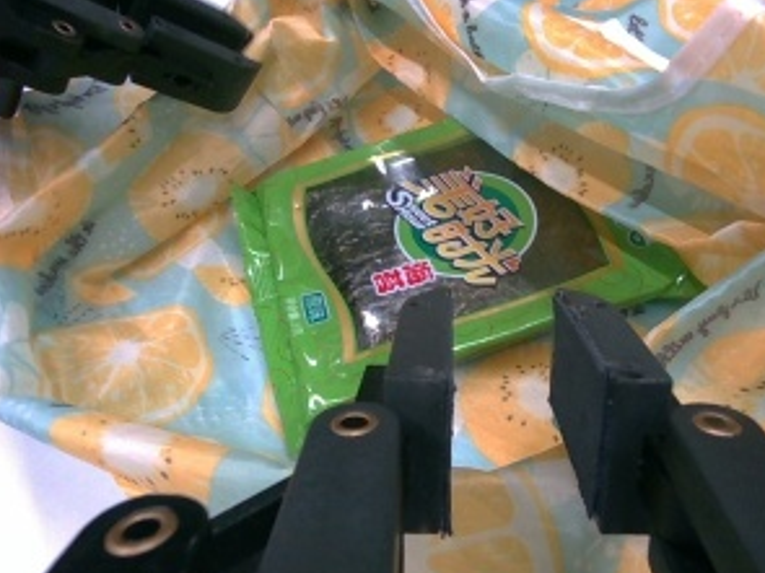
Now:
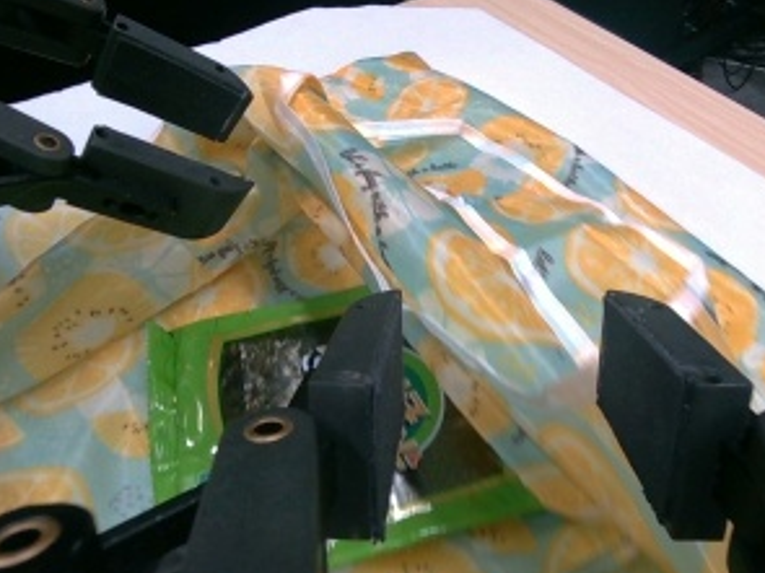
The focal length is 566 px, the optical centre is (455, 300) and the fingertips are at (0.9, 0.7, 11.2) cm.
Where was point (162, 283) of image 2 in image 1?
[255, 144]
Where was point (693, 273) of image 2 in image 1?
out of view
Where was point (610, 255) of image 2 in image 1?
[708, 5]
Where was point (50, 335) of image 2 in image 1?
[159, 192]
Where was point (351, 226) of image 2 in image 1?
[438, 25]
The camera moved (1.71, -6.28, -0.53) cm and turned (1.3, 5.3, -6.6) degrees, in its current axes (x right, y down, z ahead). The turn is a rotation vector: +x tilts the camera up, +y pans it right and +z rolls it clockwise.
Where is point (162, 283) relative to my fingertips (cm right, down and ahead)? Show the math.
Same point in image 1: (255, 144)
Lens distortion: small
Without the rotation = (255, 144) rotated by (-1.3, -5.3, 6.6) degrees = (215, 127)
Shift in y = 127 - 283 = -156 px
Pixels from centre = 127 - 300 = -173 px
Depth = (focal length * move down - pixels from centre * move ahead) / shift = (566 * (-6.28) - (-173) * (-0.53)) / (-156) = (-3554.48 - 91.69) / (-156) = -3646.17 / (-156) = 23.4 cm
Right of the camera = (x - centre x) * depth / focal length = (162 - 455) * 23.4 / 566 = -12.1 cm
Down from the camera = (y - centre y) * depth / focal length = (283 - 300) * 23.4 / 566 = -0.7 cm
From the fingertips = (right, down, depth) - fingertips = (-12.1, -0.7, 23.4) - (0.9, 0.7, 11.2) = (-13.0, -1.4, 12.2) cm
Between the fingers? no
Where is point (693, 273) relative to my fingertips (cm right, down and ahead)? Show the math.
Same point in image 1: out of view, so can't triangulate
Depth by eye ≈ 18.2 cm
Right of the camera = (x - centre x) * depth / focal length = (693 - 455) * 18.2 / 566 = 7.7 cm
Down from the camera = (y - centre y) * depth / focal length = (273 - 300) * 18.2 / 566 = -0.9 cm
From the fingertips = (right, down, depth) - fingertips = (7.7, -0.9, 18.2) - (0.9, 0.7, 11.2) = (6.8, -1.6, 7.0) cm
Between the fingers? no
